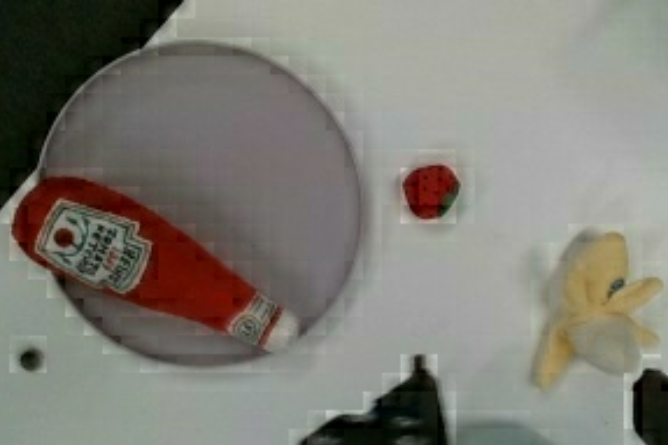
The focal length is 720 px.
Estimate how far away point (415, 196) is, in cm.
57.6
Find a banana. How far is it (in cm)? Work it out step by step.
Pixel: (594, 308)
Opposite edges: (592, 364), (618, 234)
Apparent size = √((618 − 592)² + (364 − 234)²) = 133 px
True size ≈ 10.5 cm
Depth = focal length × true size ÷ apparent size = 720 × 10.5 ÷ 133 = 56.8 cm
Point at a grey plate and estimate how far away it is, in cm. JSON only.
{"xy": [247, 129], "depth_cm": 57.9}
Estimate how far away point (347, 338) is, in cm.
57.9
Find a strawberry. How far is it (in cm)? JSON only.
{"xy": [431, 189], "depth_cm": 57.4}
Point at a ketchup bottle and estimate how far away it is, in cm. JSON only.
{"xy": [147, 266], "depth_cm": 51.4}
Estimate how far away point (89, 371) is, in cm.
57.3
